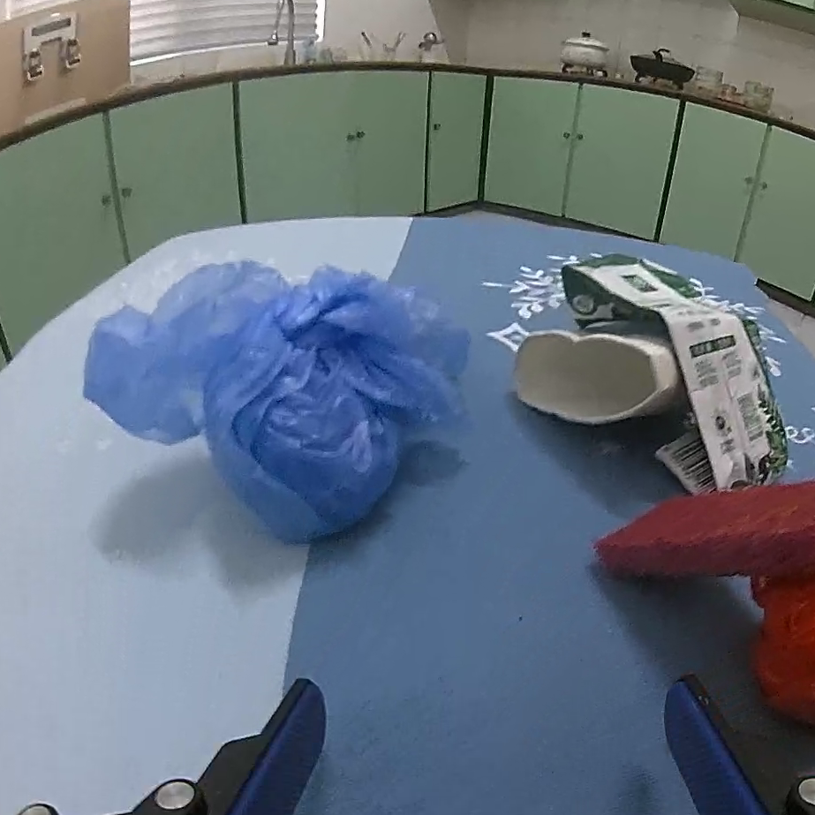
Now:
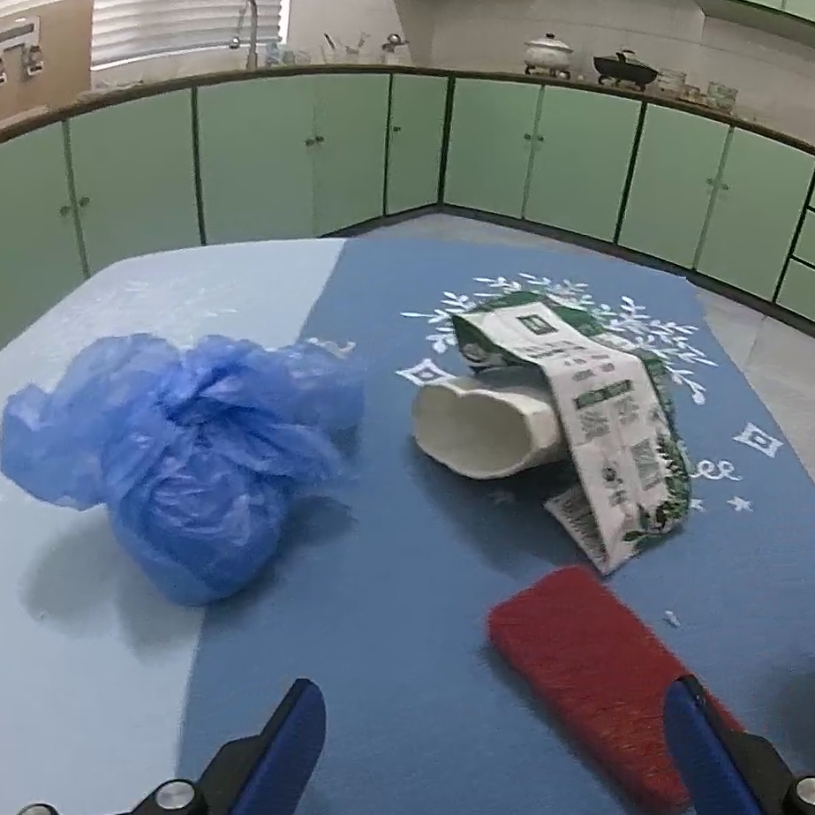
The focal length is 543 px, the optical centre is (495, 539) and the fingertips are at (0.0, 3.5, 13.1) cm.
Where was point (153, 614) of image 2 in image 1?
[249, 553]
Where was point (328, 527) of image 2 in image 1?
[438, 469]
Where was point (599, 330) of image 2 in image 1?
[694, 293]
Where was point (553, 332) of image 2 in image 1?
[654, 291]
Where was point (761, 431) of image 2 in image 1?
out of view
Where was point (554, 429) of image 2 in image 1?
[673, 373]
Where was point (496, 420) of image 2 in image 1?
[616, 364]
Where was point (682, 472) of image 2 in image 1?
[780, 428]
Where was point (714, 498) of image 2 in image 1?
[802, 460]
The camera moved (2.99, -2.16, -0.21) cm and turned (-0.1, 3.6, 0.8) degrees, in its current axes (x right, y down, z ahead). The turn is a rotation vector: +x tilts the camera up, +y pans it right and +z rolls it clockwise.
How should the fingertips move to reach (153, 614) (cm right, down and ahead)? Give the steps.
Same point in image 1: (249, 553)
Lens distortion: too large to triangulate
Estimated depth ~ 16.4 cm
Right of the camera ~ -12.2 cm
Down from the camera ~ 2.7 cm
From the fingertips = (right, down, depth) - fingertips = (-12.2, 2.7, 16.4) - (0.0, 3.5, 13.1) = (-12.2, -0.8, 3.3) cm
Is that point where the fingertips would close? no
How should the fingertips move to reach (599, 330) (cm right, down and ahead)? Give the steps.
Same point in image 1: (694, 293)
Lens distortion: too large to triangulate
Estimated depth ~ 22.7 cm
Right of the camera ~ 4.6 cm
Down from the camera ~ -9.3 cm
From the fingertips = (right, down, depth) - fingertips = (4.6, -9.3, 22.7) - (0.0, 3.5, 13.1) = (4.6, -12.8, 9.6) cm
Is that point where the fingertips would close? no
